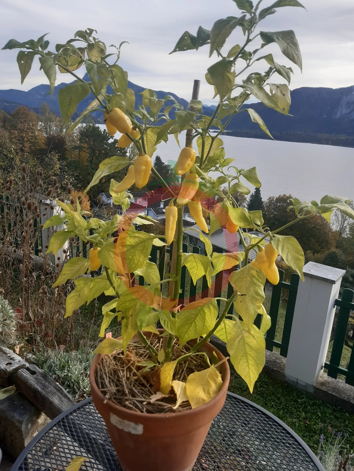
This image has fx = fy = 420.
Query: Find out if the yellow pepper fruit @ (170, 222) is farther than 50 cm from the camera
1: Yes
2: No
Result: 1
Query: Where along the depth axis is the plant stem @ (177, 280), counting from the camera?
1: 124.3 cm
2: 82.2 cm
3: 187.8 cm
4: 283.8 cm
Result: 2
Query: What distance is the pot rim from the camera at?
1: 75.7 cm
2: 145.4 cm
Result: 1
Query: Straight-line distance, the yellow pepper fruit @ (170, 222) to the pot rim @ (163, 414)?
1: 16.2 cm
2: 35.1 cm
Result: 2
Query: Using depth, how far is the spot at pixel (144, 162) from the plant stem @ (177, 280)?
1: 15.4 cm
2: 25.7 cm
Result: 2
Query: how far is the spot at pixel (239, 347) from the spot at pixel (196, 205) in real life
1: 27.2 cm
2: 63.0 cm
3: 17.9 cm
4: 41.4 cm
Result: 1
Query: If I'm looking through this camera, how far away is the spot at pixel (239, 347)?
1: 242.7 cm
2: 76.1 cm
3: 135.9 cm
Result: 2
Query: How far is the spot at pixel (204, 189) from where the picture was taken?
1: 133.8 cm
2: 37.8 cm
3: 71.1 cm
Result: 3
